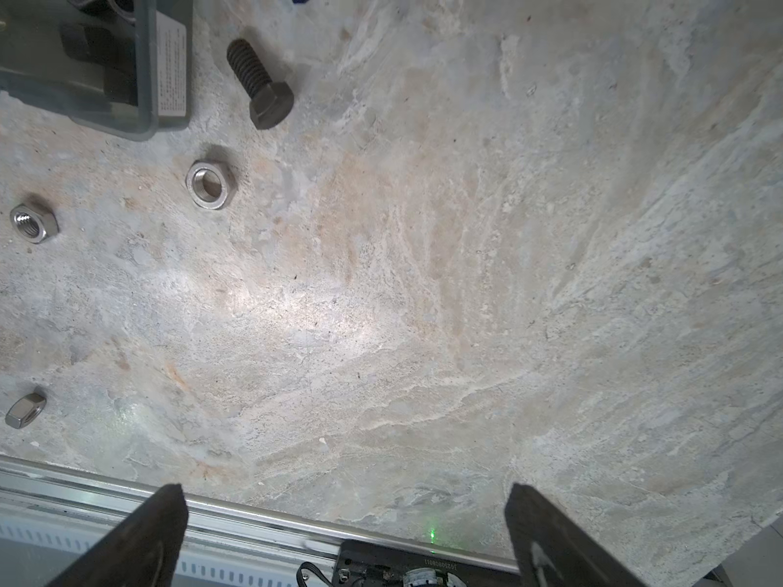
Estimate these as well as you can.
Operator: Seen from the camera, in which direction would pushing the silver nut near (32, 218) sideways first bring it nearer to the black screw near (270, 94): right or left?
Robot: Right.
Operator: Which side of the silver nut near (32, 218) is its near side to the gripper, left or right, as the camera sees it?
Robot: Right.
